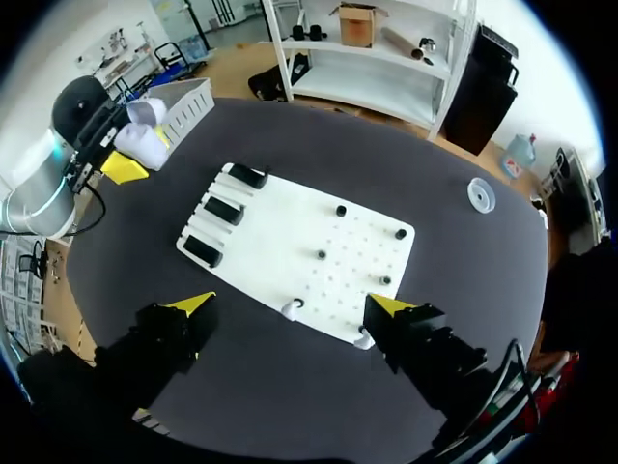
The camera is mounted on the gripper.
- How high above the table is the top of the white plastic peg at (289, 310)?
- 4.0 cm
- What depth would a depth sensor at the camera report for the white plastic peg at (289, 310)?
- 18.6 cm
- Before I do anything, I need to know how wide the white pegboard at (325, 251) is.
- 15.9 cm
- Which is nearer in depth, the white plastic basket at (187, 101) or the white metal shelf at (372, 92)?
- the white plastic basket
